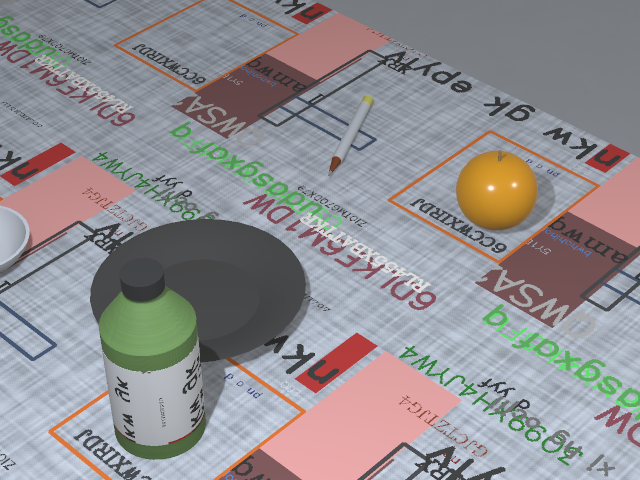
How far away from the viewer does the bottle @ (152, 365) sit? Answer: Approximately 0.971 metres.
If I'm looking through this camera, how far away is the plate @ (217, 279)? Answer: I'd say 1.177 metres.
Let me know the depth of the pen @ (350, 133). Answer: 1.323 metres, roughly.
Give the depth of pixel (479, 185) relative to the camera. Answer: I'd say 1.189 metres.
